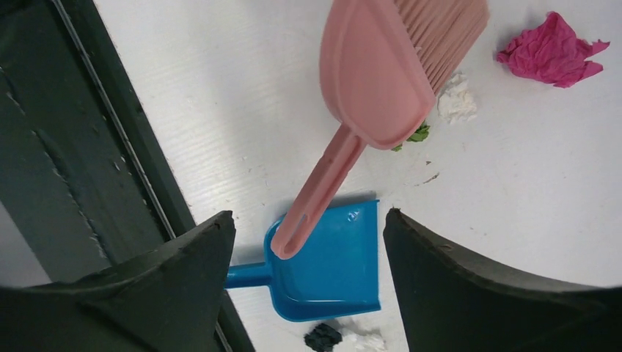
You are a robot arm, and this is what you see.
What is the projected distance from the fingertips to the thin handle near (251,275) along the approach direction (millimeters)? Reply in plain English.
The remaining forward travel before the fingers are even with the thin handle near (251,275) is 40 mm.
Measured only along the gripper's pointing direction, how far away from the fingertips is the blue dustpan (millimeters)? Reply in plain English.
The approach depth from the fingertips to the blue dustpan is about 45 mm.
What's the fingertip-to-target distance if the target is the small black scrap (millimeters)? Reply in plain English.
The distance separating the small black scrap from the fingertips is 236 mm.
In which lateral direction, left or right, does the blue dustpan sit relative to the gripper? Reply in plain English.
Aligning the TCP with the blue dustpan requires a shift to the right.
If I wanted my jaws lined up with the thin handle near (251,275), how far would I slide sideways (millimeters)? Reply in plain English.
To line the gripper up with the thin handle near (251,275), it needs to move 56 mm to the left.
